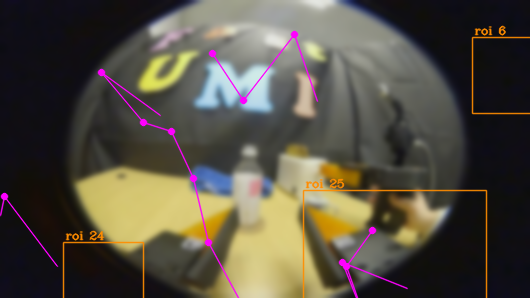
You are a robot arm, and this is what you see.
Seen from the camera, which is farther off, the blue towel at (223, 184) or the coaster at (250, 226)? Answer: The blue towel
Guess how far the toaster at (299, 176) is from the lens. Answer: Approx. 46.2 cm
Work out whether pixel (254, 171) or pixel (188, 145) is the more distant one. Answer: Pixel (188, 145)
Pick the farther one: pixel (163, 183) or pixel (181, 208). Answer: Pixel (163, 183)
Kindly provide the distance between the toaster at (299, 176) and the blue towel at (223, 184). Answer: Approx. 30.7 cm
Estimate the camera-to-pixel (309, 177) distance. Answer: Approx. 45.2 cm
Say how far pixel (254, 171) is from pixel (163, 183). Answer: Approx. 49.3 cm
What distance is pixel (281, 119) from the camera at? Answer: Approx. 64.4 cm
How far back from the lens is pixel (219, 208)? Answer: Approx. 35.8 cm
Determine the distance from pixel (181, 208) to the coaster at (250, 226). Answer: Approx. 22.6 cm
